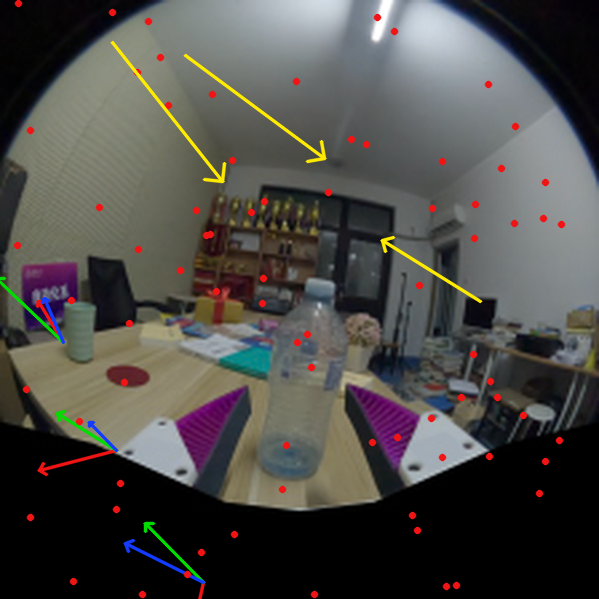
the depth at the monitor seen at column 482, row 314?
215cm.
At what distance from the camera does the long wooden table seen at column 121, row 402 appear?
24cm.
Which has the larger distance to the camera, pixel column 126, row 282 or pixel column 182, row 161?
Pixel column 182, row 161.
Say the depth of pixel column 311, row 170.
354cm.
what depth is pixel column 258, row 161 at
338cm.
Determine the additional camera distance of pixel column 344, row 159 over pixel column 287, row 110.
99cm.
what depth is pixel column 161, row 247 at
235cm.
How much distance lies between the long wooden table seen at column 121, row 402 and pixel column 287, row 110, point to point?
299cm.
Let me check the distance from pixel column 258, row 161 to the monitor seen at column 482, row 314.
399cm.
